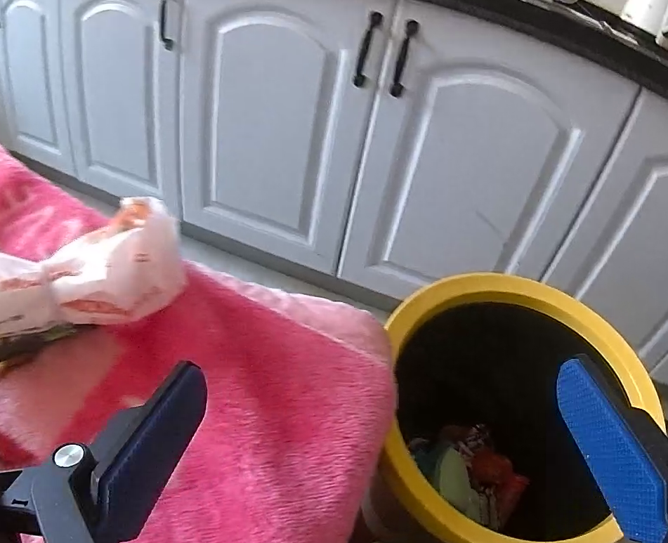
How far back from the lens is the spot at (585, 269) (inches)?
=> 28.4 inches
Which object has the greater depth, the spot at (149, 349) or the spot at (367, 346)?
=> the spot at (367, 346)
Determine the distance from the spot at (272, 445) to the spot at (336, 166). In inches, please.
=> 25.1 inches
I want the one farther from the camera, the spot at (13, 295) or the spot at (336, 166).
=> the spot at (336, 166)
If I'm looking through this camera, how far away is the spot at (272, 445) (inches)?
=> 7.9 inches
What is the direct line distance between the spot at (13, 295) and the spot at (585, 269) (inches)?
=> 33.1 inches
Taking 12 inches as the threshold, is the spot at (377, 419) beyond it from the camera?
=> nope
